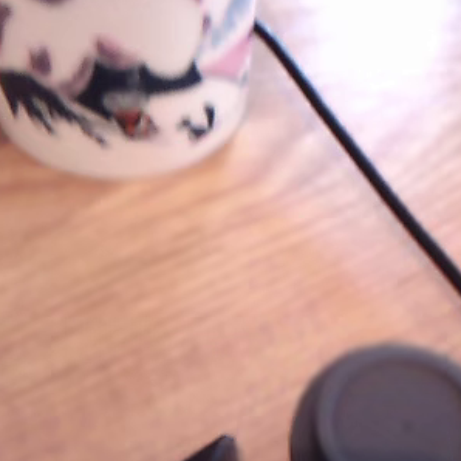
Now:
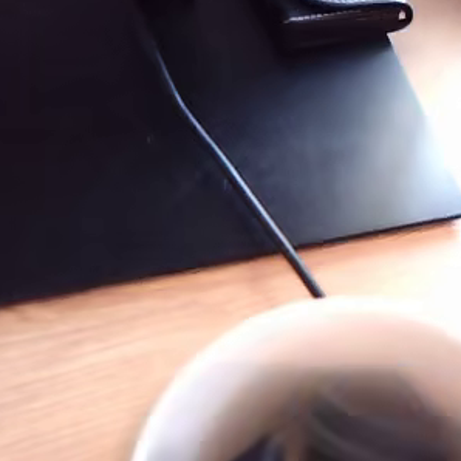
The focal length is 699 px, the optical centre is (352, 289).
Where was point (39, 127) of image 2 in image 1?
out of view
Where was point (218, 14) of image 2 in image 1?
out of view
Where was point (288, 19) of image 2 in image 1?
out of view
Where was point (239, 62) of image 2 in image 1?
out of view
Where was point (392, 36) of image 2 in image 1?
out of view
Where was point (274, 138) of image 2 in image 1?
out of view
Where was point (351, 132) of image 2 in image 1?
out of view
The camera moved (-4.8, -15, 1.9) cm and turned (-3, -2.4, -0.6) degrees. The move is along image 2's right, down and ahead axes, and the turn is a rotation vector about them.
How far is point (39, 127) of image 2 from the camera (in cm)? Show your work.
Match in image 1: out of view, so can't triangulate
Depth ~ 26.5 cm
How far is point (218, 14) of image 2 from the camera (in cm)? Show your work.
Match in image 1: out of view, so can't triangulate
Depth ~ 31.2 cm
